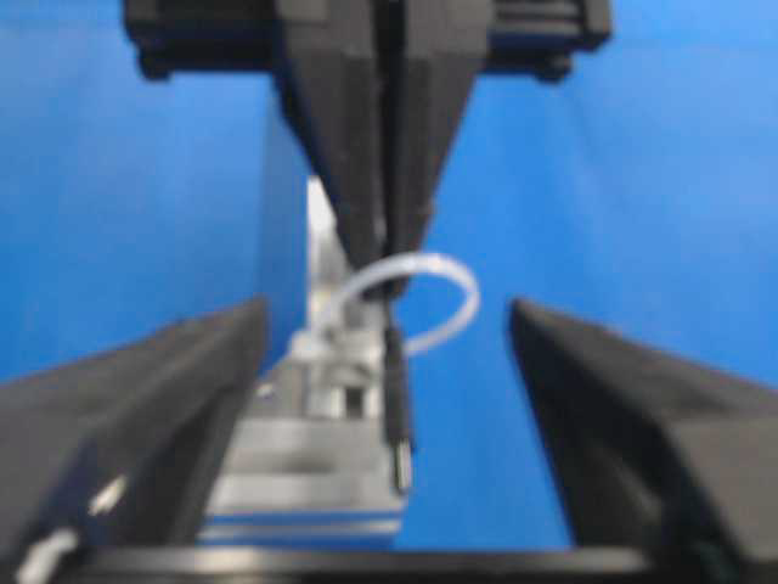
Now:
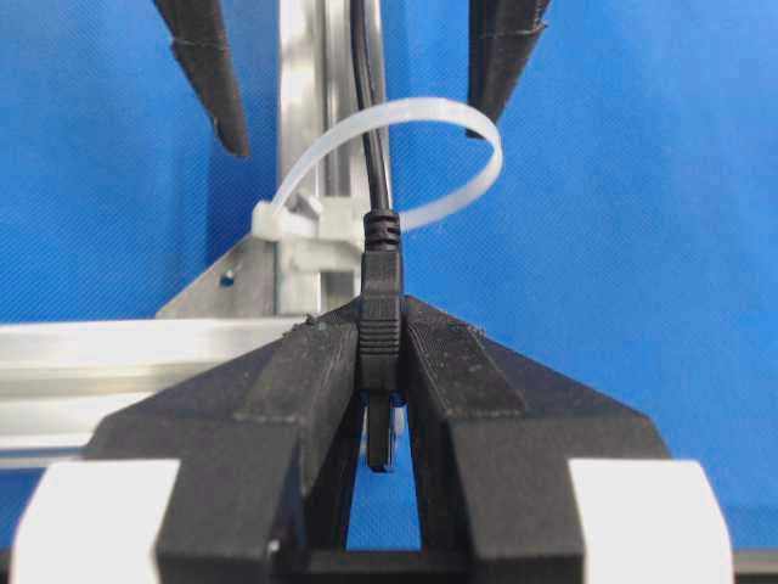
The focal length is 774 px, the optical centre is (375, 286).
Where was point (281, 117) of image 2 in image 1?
[313, 271]
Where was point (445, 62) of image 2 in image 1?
[438, 235]
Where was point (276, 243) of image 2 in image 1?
[309, 365]
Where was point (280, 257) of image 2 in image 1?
[311, 374]
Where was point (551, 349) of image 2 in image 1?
[524, 459]
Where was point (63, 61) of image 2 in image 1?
[139, 227]
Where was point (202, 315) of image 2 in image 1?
[249, 419]
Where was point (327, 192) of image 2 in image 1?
[348, 328]
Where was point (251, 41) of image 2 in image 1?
[286, 216]
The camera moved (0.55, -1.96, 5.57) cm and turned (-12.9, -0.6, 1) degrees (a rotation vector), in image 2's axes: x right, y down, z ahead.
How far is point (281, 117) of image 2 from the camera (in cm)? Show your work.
In image 1: (313, 271)
Lens distortion: small
Corrected for the turn = (313, 271) rotated by (12.9, 0.6, -1) degrees = (318, 94)
Shift in x = 318 - 281 = 37 px
Pixels from centre = 318 - 375 = -57 px
Depth = (focal length * move right - pixels from centre * move ahead) / shift = (774 * 0.55 - (-57) * 5.57) / 37 = (425.7 - (-317.49)) / 37 = 743.19 / 37 = 20.1 cm
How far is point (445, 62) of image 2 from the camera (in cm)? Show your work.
In image 1: (438, 235)
Lens distortion: small
Corrected for the turn = (438, 235) rotated by (12.9, 0.6, -1) degrees = (446, 53)
Shift in y = 53 - 62 = -9 px, too small to triangulate
Depth: about 25.1 cm
